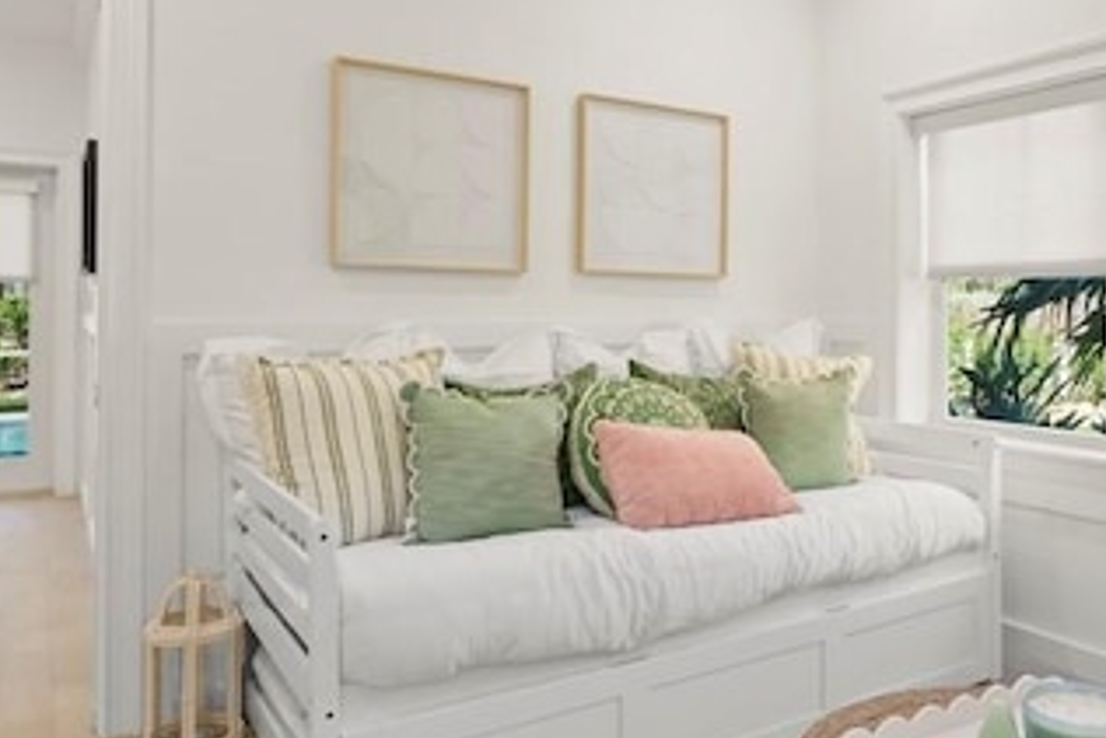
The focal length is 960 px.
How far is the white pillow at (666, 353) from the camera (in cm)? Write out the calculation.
Endpoints: (628, 358), (700, 358)
Physical span ≈ 24.2 cm
Span in pixels = 700 - 628 = 72 px
Distance from the camera = focal length · physical span / span in pixels = 960 · 24.2 / 72 = 322.7 cm
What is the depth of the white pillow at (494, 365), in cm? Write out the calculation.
Endpoints: (443, 374), (554, 355)
Physical span ≈ 33.2 cm
Span in pixels = √((554 - 443)² + (374 - 355)²) = 113 px
Distance from the camera = focal length · physical span / span in pixels = 960 · 33.2 / 113 = 282.1 cm
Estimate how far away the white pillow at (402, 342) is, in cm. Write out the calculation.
Endpoints: (342, 352), (448, 345)
Physical span ≈ 30.6 cm
Span in pixels = √((448 - 342)² + (352 - 345)²) = 106 px
Distance from the camera = focal length · physical span / span in pixels = 960 · 30.6 / 106 = 277.1 cm
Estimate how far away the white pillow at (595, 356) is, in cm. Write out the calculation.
Endpoints: (553, 357), (630, 357)
Physical span ≈ 23.7 cm
Span in pixels = 630 - 553 = 77 px
Distance from the camera = focal length · physical span / span in pixels = 960 · 23.7 / 77 = 295.5 cm
